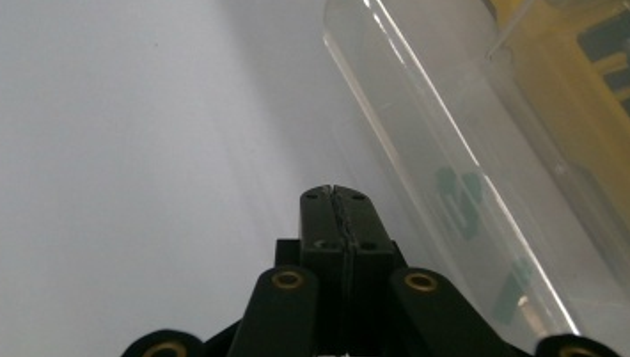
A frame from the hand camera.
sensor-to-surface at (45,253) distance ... 16.6 cm
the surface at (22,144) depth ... 18.1 cm
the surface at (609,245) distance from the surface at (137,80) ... 23.4 cm
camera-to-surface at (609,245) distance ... 17.5 cm
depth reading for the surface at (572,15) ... 17.8 cm
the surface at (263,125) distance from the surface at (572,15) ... 14.6 cm
